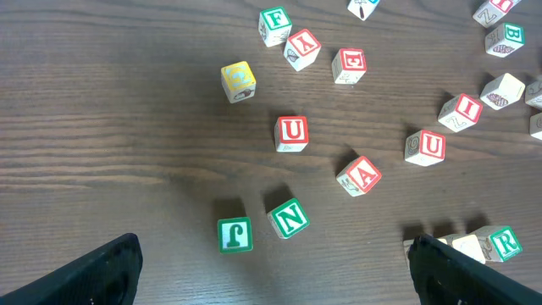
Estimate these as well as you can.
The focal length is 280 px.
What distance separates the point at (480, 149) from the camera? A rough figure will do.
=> 35cm
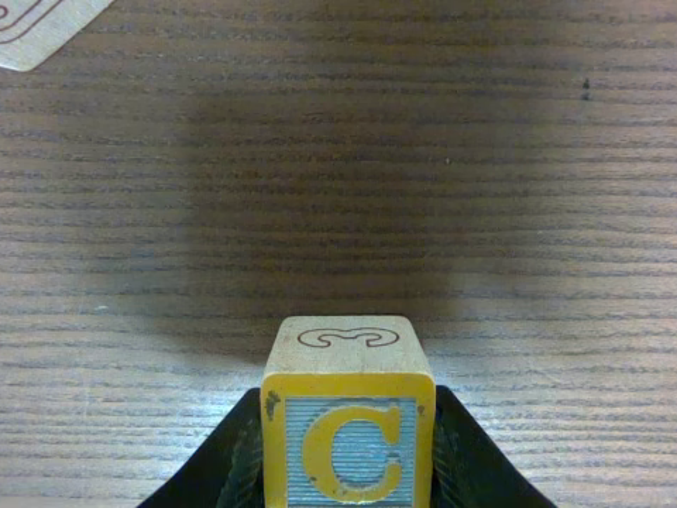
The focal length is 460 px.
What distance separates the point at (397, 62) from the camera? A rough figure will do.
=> 10cm
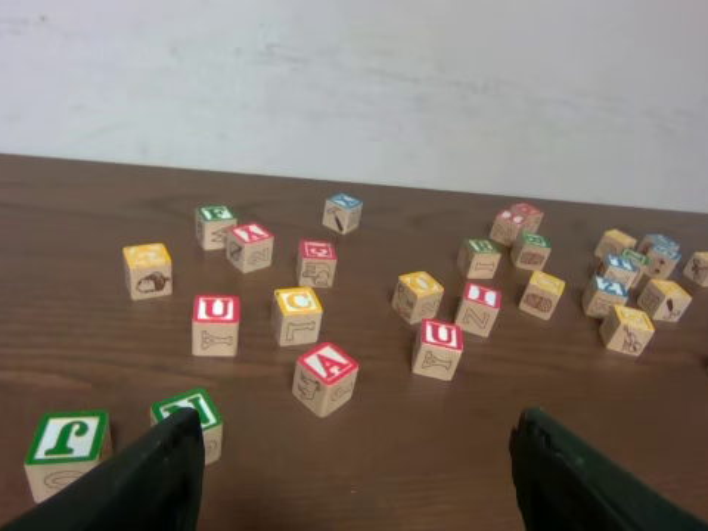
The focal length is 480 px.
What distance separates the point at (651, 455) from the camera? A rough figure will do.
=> 33cm
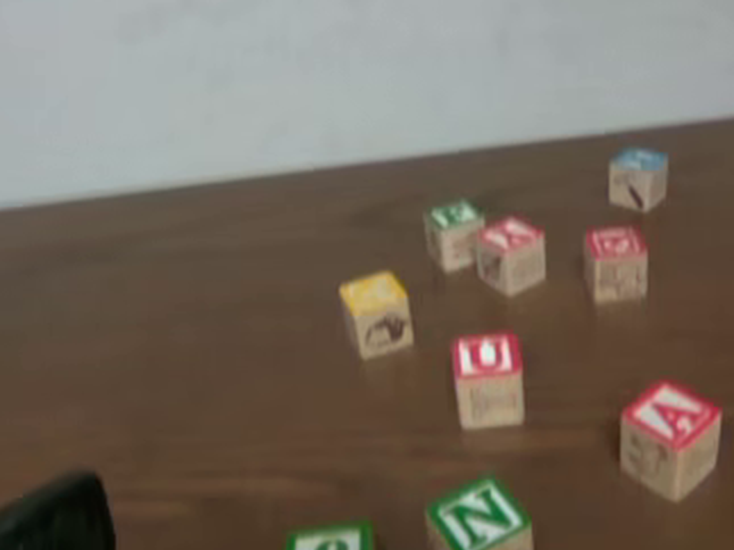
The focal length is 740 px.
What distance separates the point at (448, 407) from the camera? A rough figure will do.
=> 35cm
